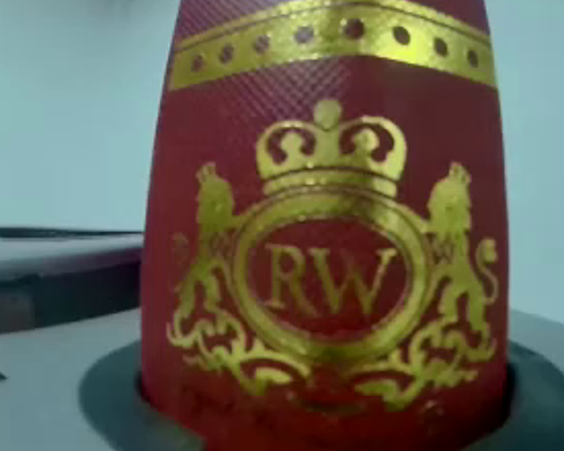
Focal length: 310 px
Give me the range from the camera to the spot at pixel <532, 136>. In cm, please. 69.8 cm
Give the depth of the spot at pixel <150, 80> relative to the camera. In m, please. 1.565 m
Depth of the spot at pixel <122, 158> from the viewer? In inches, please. 67.9 in
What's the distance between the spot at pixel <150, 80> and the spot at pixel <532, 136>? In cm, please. 179.9 cm
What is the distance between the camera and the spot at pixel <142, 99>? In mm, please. 1610 mm
